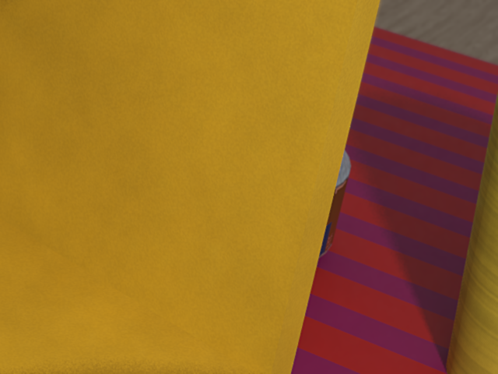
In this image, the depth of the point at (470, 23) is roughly 416.5 cm.
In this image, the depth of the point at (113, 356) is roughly 30.9 cm.
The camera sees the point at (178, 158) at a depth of 31.3 cm.
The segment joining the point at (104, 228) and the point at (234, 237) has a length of 4.8 cm.
